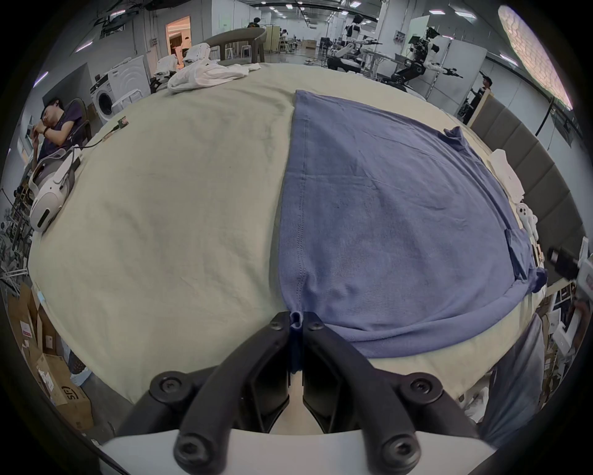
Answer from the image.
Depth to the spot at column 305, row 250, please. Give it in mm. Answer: Approximately 144 mm
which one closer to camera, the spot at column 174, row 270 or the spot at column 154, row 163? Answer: The spot at column 174, row 270
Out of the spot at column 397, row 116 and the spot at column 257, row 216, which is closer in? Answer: The spot at column 257, row 216
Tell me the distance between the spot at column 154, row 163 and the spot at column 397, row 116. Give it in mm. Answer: Approximately 505 mm
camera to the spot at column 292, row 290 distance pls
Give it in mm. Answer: Approximately 127 mm
